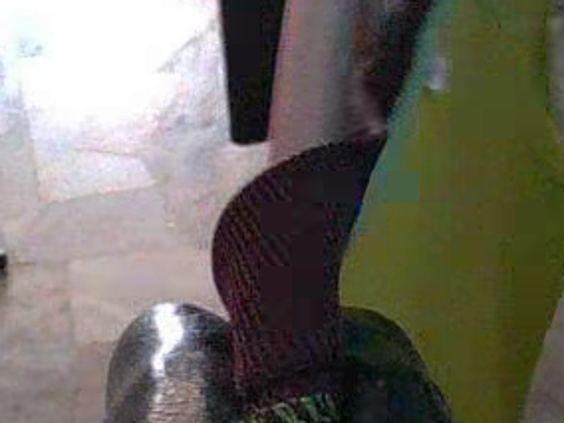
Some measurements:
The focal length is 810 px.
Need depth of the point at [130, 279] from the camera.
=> ~107.7 cm.
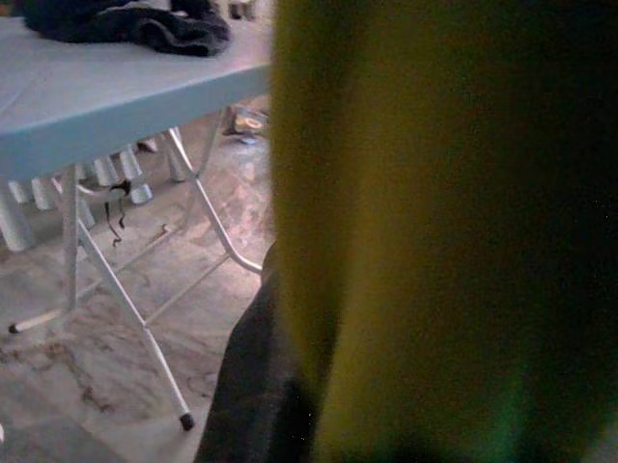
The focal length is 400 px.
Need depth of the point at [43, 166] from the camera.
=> ~35.2 cm.
